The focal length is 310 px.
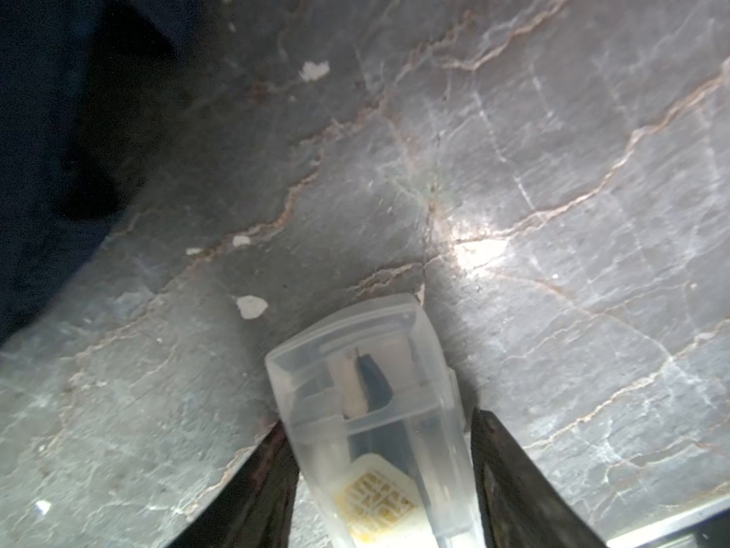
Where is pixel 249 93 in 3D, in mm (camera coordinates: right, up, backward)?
(-24, 36, -66)

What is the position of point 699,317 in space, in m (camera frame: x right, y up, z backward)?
(0.101, -0.012, -0.086)

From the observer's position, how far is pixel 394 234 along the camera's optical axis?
0.251 feet

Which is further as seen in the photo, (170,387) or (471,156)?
(170,387)

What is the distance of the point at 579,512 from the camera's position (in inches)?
4.57

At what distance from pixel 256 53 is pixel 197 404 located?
0.287 feet

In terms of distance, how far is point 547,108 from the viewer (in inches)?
2.61

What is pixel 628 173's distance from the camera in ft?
0.23

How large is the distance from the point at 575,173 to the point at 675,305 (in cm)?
5.3

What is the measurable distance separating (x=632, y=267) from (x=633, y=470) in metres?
0.08

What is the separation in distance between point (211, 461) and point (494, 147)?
119 millimetres

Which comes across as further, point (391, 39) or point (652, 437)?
point (652, 437)

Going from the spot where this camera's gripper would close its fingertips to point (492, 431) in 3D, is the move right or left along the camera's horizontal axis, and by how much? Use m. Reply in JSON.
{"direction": "right", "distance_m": 0.028}

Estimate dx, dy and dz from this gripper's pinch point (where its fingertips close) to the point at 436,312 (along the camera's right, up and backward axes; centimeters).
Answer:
(1.4, 3.8, 1.2)

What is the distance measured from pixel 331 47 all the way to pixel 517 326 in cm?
8.1

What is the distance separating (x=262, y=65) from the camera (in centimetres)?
6.4

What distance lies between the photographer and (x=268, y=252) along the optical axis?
78mm

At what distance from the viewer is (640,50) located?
0.203ft

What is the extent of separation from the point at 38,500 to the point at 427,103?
0.525 feet

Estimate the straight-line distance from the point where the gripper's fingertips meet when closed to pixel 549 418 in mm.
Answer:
55

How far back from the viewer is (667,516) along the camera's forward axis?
0.12 m

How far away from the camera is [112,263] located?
7.9 centimetres

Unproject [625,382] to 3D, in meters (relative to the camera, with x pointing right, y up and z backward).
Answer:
(0.084, -0.033, -0.094)

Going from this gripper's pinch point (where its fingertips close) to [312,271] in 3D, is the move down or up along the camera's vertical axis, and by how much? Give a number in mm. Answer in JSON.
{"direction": "up", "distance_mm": 48}

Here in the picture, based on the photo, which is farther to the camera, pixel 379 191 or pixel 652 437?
pixel 652 437
